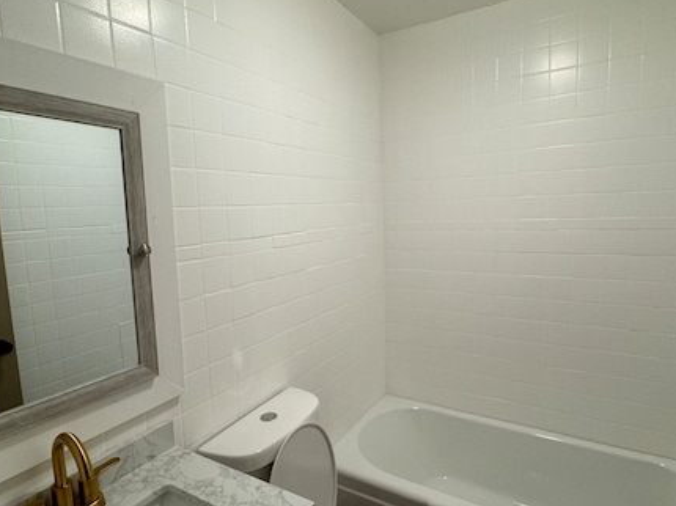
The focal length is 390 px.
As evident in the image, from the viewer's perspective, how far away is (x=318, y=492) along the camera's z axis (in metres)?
1.39

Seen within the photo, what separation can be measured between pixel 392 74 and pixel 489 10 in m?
0.53

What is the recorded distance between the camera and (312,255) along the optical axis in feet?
5.45

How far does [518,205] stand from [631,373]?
0.89 metres

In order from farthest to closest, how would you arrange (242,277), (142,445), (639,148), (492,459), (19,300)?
1. (492,459)
2. (639,148)
3. (242,277)
4. (142,445)
5. (19,300)

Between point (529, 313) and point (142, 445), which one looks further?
point (529, 313)

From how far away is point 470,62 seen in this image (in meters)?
1.90

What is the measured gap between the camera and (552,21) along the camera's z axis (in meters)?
1.71

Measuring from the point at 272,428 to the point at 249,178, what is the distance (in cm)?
83

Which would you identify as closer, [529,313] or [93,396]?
[93,396]

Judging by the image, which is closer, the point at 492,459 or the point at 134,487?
the point at 134,487

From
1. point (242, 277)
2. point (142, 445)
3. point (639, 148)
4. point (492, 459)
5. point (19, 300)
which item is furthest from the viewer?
point (492, 459)

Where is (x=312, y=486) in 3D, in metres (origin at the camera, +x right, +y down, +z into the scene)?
(-0.09, 0.82, 1.35)

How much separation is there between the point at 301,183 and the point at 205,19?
640mm

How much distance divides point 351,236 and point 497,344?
0.94 m

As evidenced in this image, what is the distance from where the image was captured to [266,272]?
1420 mm

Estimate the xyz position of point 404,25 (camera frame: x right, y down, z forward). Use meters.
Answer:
(0.34, -1.17, 2.01)

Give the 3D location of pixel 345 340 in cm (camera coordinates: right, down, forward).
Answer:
(3, 43, 192)

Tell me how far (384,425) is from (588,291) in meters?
1.22

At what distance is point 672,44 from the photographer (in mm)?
1527

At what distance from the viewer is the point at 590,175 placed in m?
1.71

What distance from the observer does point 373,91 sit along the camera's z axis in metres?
2.08

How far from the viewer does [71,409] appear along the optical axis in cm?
86
